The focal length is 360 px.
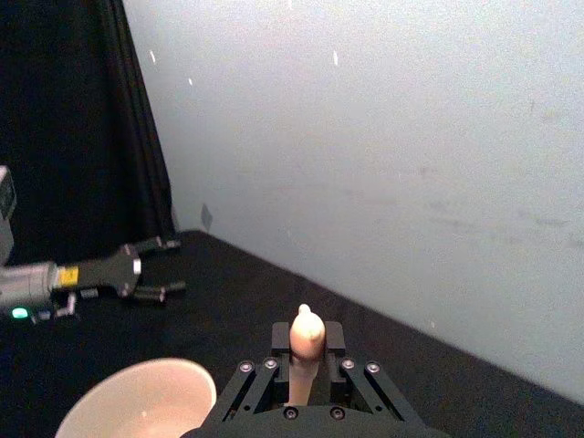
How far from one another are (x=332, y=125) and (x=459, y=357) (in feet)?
1.120

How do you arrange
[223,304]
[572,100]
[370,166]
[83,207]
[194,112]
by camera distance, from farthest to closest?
[83,207]
[194,112]
[223,304]
[370,166]
[572,100]

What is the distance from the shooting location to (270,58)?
1.868ft

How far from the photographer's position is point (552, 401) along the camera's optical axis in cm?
35.7

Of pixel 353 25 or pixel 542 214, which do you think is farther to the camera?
pixel 353 25

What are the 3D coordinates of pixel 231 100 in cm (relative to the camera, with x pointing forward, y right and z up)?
(68.9, -11.3, 22.8)

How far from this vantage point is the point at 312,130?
545mm

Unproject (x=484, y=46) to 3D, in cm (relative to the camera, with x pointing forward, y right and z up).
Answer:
(33.6, 18.3, 16.4)

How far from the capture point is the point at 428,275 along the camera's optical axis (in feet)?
1.502

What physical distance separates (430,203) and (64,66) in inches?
36.95

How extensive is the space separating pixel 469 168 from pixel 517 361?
0.224 m

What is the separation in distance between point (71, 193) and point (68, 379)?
2.065 ft

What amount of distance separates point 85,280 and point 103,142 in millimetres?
678

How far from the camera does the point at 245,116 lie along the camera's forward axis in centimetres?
67.0

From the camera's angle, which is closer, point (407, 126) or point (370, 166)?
point (407, 126)

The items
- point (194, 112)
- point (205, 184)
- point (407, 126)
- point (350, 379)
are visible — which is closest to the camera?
point (350, 379)

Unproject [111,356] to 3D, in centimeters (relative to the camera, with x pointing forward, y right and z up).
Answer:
(49.5, -24.7, -19.0)

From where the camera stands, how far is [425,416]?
357 mm

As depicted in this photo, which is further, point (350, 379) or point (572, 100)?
point (572, 100)

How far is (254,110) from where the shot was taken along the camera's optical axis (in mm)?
642

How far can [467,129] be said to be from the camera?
1.215 feet

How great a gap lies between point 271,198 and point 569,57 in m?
0.480

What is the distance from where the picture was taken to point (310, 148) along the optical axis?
1.834 ft
